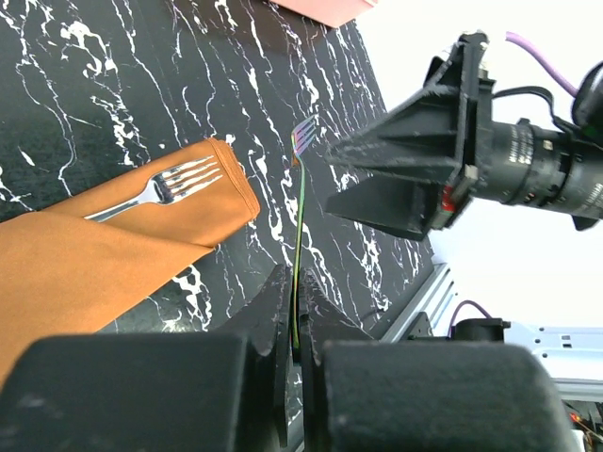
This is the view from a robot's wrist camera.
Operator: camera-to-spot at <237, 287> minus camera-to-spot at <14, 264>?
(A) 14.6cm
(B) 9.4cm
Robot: (A) 14.6cm
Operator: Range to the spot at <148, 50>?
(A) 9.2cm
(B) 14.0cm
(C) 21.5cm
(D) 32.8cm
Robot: (D) 32.8cm
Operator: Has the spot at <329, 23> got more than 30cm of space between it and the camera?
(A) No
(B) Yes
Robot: (B) Yes
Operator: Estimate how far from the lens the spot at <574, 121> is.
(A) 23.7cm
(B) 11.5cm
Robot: (A) 23.7cm
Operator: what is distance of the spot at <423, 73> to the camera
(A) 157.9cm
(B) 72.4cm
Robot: (B) 72.4cm
